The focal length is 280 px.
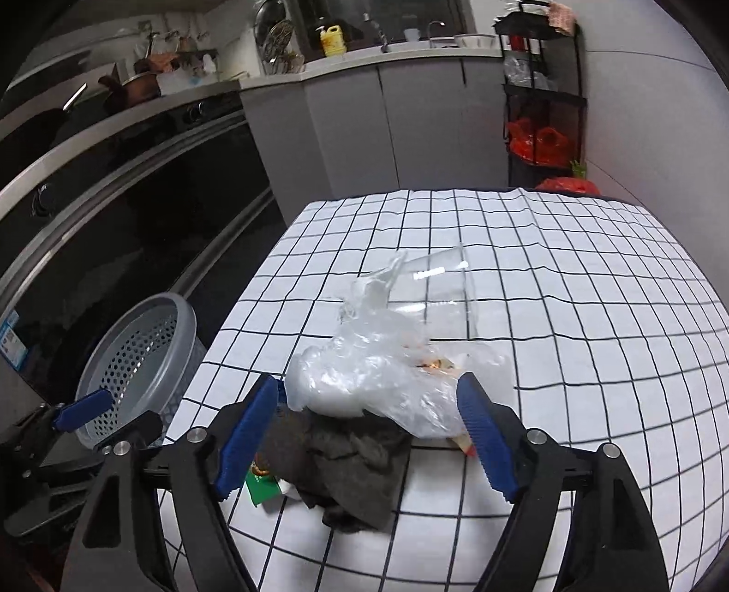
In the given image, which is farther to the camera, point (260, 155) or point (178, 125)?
point (260, 155)

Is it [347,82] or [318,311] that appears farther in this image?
[347,82]

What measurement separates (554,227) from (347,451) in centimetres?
38.0

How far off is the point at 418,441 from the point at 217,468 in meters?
0.148

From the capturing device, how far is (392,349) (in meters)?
0.146

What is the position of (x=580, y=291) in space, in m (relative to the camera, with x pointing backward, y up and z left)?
(-0.234, 0.008, -0.226)

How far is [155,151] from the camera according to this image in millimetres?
436

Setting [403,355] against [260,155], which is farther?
[260,155]

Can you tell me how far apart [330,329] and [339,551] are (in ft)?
0.641

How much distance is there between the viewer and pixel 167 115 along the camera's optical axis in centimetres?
43.8

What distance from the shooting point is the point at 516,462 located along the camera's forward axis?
5.9cm

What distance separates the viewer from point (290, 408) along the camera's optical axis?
13.9 cm

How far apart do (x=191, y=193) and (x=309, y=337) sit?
1.834ft

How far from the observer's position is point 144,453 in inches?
2.35

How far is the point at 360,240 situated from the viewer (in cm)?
37.9

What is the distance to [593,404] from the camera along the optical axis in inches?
5.93

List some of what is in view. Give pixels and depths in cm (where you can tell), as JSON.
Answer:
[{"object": "green wrapper", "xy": [261, 485], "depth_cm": 14.5}, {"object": "clear cup", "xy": [439, 286]}, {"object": "clear plastic bag", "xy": [374, 379]}, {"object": "dark brown cloth", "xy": [346, 463], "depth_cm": 13.1}]

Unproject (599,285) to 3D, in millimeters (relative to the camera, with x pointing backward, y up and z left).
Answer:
(-234, 16, -259)
